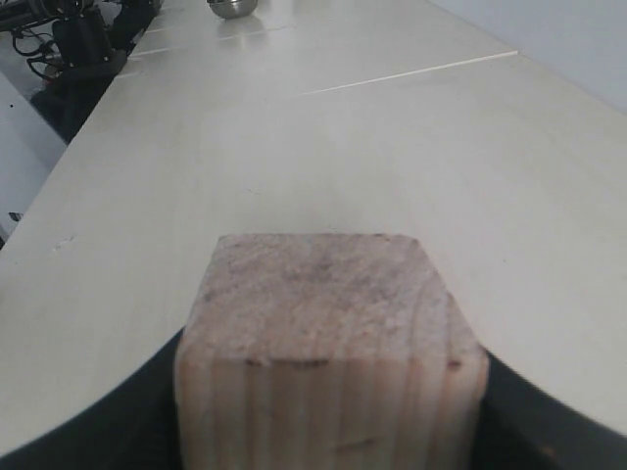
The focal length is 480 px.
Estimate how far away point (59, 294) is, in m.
0.439
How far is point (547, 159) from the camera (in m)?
0.510
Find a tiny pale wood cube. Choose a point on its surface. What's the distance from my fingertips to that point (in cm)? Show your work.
Where the fingertips would meet: pixel (318, 352), depth ≈ 12.0 cm
Tiny pale wood cube: pixel (343, 362), depth ≈ 7.1 cm
Ahead = object depth − fingertip depth = 7.1 − 12.0 = -4.9 cm
Right of the fingertips ≈ 0.3 cm
Down from the fingertips ≈ -1.2 cm
Total distance = √(ahead² + right² + down²) = √((-4.9)² + 0.3² + (-1.2)²) = 5.1 cm
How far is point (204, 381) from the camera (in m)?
0.073
